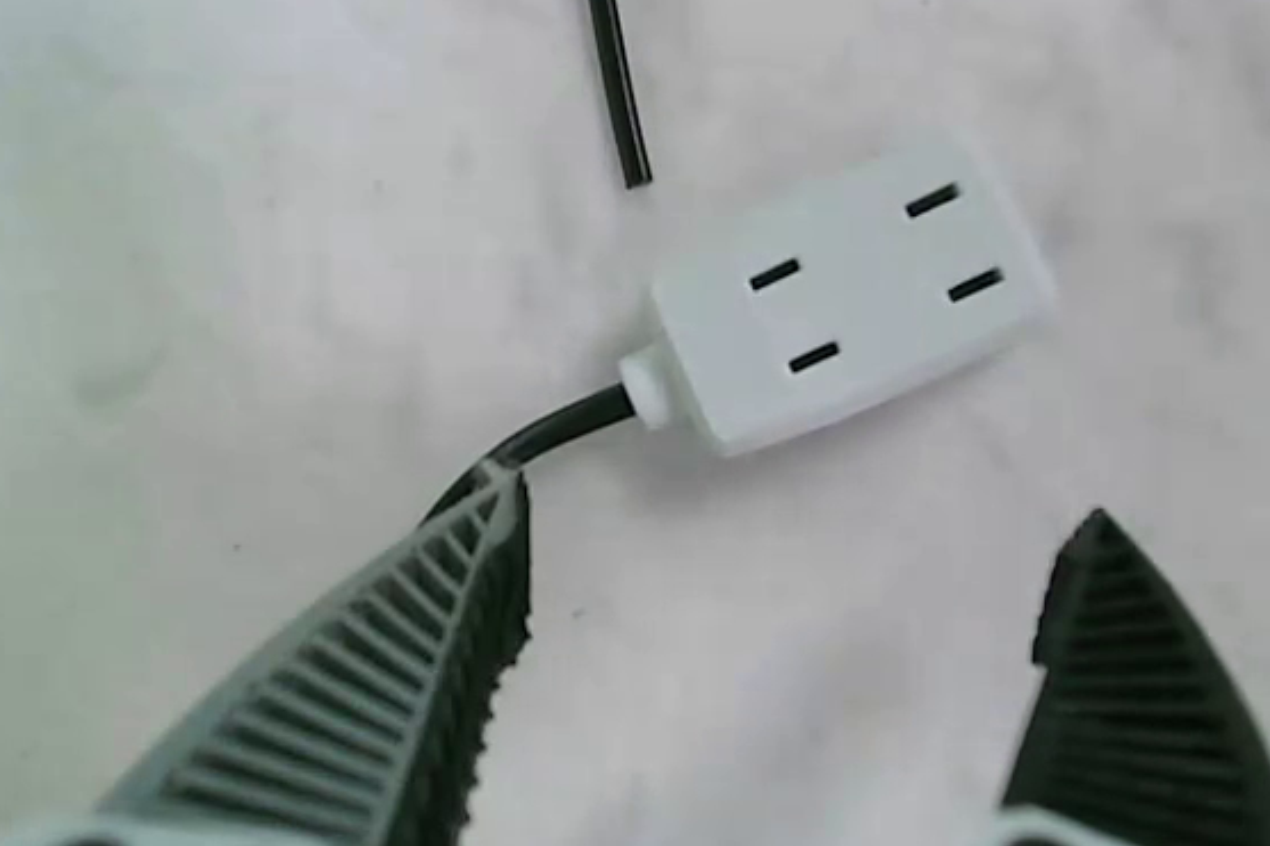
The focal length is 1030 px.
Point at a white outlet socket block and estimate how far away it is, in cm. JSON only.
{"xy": [849, 299], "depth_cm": 13.1}
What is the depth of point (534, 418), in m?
0.155
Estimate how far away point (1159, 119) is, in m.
0.141
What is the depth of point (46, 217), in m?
0.171
